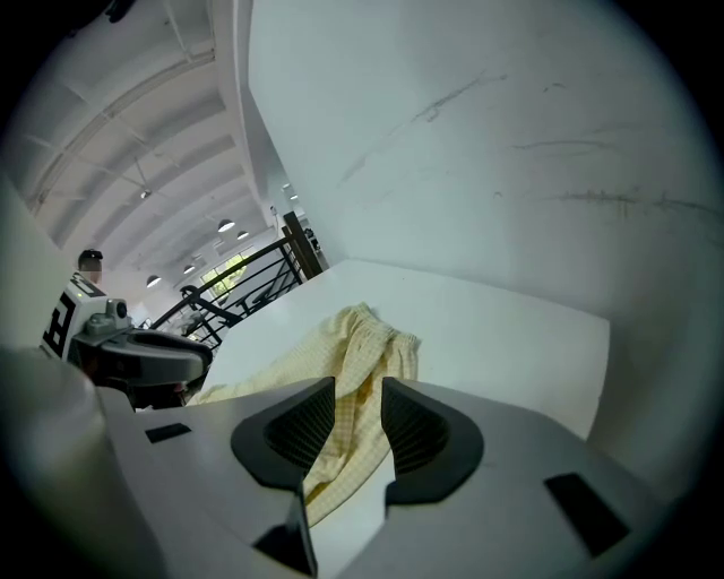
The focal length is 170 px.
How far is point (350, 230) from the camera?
2.001 feet

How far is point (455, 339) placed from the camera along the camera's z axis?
19.3 cm

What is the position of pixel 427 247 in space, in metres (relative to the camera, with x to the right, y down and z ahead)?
(0.143, -0.097, 0.339)

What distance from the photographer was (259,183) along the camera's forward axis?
2665 millimetres

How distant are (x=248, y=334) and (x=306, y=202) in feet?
2.52

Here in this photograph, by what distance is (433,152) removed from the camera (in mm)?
207

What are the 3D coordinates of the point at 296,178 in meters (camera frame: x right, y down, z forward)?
(-0.342, -0.629, 0.792)

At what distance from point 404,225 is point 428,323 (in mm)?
235

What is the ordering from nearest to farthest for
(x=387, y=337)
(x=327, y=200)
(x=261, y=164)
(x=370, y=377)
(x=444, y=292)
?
(x=370, y=377)
(x=387, y=337)
(x=444, y=292)
(x=327, y=200)
(x=261, y=164)

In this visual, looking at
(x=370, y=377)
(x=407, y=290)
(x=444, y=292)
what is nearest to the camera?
(x=370, y=377)

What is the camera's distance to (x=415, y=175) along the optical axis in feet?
0.86

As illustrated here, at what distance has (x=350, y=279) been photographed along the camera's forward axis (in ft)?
1.70

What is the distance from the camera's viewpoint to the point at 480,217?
209mm

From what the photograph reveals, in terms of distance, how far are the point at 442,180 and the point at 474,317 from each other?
0.22 m

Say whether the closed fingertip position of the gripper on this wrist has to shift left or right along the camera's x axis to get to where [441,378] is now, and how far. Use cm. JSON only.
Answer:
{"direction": "right", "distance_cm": 9.5}

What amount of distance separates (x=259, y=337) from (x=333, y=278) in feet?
1.00

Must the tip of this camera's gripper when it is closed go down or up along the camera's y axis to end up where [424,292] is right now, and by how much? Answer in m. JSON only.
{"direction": "up", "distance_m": 0.054}

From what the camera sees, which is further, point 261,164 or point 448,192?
point 261,164

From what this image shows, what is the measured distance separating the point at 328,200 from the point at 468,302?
62.4cm

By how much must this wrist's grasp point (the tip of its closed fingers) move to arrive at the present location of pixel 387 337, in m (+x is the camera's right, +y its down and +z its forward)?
(0.045, 0.009, 0.122)

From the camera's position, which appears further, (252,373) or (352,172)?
(352,172)

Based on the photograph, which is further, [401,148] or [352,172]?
[352,172]

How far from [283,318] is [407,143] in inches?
20.38

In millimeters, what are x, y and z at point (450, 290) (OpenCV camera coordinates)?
(158, -5, 274)

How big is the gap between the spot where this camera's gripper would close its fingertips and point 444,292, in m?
0.23

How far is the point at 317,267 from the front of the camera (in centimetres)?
236.7

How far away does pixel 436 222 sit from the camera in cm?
28.5
